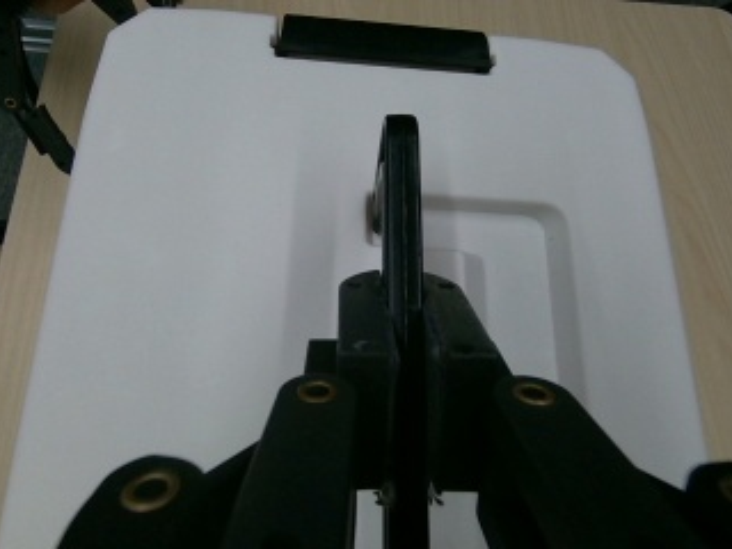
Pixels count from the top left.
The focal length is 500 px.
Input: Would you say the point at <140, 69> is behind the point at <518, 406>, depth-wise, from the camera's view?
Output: yes
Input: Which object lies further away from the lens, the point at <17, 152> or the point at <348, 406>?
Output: the point at <17, 152>
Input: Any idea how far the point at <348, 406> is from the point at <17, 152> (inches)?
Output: 48.9 inches
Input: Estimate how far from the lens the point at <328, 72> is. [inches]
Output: 5.7 inches
